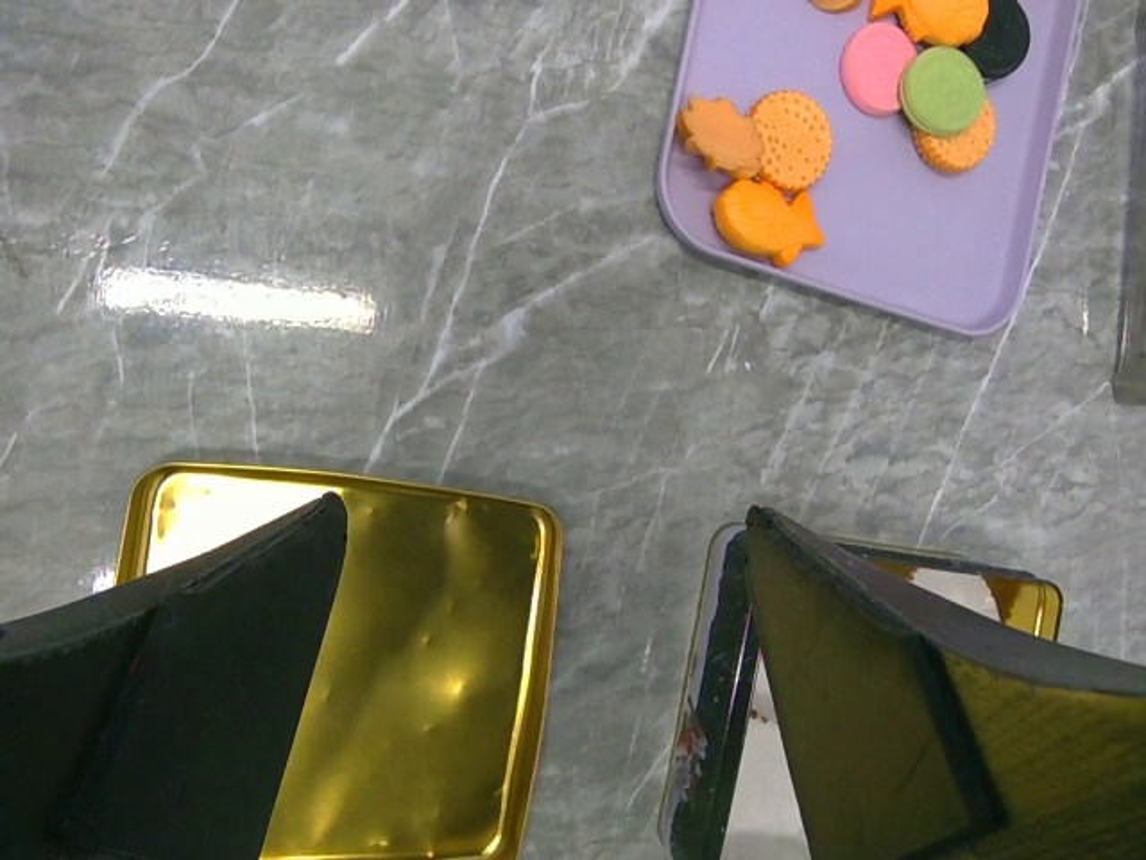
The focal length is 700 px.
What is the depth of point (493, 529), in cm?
31.4
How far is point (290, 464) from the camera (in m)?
0.29
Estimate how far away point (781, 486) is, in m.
0.36
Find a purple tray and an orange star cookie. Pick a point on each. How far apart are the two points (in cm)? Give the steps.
Purple tray: pixel (928, 246), depth: about 37.6 cm
Orange star cookie: pixel (713, 133), depth: about 31.6 cm
Gap across the image: about 13.3 cm
Depth gap = 37.6 - 31.6 = 6.0 cm
Distance = sqrt(gap across the image^2 + depth gap^2) = sqrt(13.3^2 + 6.0^2) = 14.6 cm
